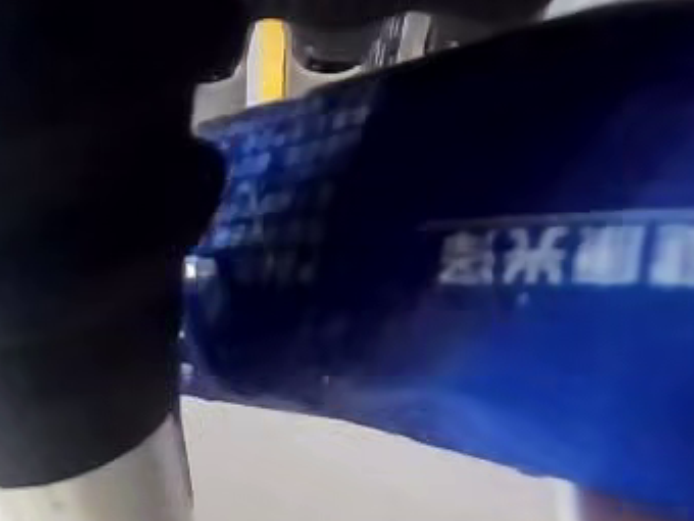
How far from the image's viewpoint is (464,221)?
74 millimetres

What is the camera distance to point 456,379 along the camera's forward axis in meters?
0.074

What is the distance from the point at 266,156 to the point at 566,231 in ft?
0.150

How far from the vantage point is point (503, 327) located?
2.75 inches

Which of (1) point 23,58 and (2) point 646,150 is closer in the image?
(1) point 23,58

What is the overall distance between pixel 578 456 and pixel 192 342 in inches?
2.28

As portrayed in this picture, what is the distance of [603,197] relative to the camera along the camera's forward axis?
0.067 m

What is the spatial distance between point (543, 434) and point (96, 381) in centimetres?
4.8

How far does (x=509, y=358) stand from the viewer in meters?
0.070

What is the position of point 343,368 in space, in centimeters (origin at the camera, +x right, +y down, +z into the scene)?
(0.0, 1.5, 8.6)

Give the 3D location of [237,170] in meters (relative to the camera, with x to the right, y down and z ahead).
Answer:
(-0.017, -0.014, 0.098)

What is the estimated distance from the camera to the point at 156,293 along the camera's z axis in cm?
6.2

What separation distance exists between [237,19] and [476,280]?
0.037 m

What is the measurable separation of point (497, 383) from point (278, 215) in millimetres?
38

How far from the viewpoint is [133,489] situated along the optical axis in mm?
66

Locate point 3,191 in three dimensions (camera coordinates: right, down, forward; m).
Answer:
(-0.028, -0.006, 0.048)

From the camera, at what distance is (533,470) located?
2.92 inches

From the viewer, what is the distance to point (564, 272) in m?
0.067
